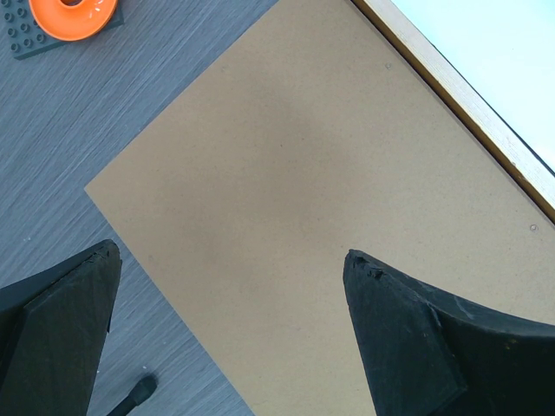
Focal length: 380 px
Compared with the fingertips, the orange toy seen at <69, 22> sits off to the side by 0.158 metres to the left.
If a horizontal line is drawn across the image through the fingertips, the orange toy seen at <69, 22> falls above it.
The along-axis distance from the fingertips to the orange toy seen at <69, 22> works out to 0.283 metres.
